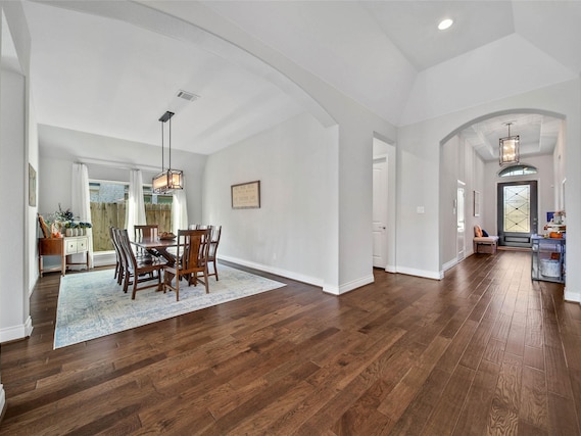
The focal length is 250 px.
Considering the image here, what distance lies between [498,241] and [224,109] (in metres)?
9.69

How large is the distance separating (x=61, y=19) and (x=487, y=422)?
4.38 m

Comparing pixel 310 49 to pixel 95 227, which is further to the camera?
pixel 95 227

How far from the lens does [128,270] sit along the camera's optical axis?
144 inches

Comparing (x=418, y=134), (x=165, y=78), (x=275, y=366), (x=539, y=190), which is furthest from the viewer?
(x=539, y=190)

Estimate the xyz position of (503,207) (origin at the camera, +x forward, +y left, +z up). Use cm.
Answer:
(868, -752, 36)

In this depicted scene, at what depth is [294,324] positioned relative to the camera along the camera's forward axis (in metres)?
2.59

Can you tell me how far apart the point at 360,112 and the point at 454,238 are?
145 inches

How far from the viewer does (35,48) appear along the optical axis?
106 inches

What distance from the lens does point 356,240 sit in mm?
3793

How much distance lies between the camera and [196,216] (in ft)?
23.9

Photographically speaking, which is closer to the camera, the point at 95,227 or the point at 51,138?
the point at 51,138

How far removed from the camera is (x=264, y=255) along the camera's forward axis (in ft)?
16.8

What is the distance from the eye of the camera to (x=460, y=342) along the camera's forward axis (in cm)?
215

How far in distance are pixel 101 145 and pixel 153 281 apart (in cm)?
347

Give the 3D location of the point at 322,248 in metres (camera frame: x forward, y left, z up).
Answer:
(3.87, -0.50, -0.47)

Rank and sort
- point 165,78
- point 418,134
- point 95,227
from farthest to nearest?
point 95,227
point 418,134
point 165,78

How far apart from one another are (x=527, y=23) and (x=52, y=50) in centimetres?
518

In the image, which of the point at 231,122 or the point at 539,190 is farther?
the point at 539,190

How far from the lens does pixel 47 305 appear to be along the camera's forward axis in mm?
3170

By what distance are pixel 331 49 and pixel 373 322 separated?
10.1 ft

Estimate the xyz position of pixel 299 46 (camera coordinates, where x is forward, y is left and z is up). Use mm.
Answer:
(2730, -105, 1865)

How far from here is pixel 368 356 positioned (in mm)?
1964
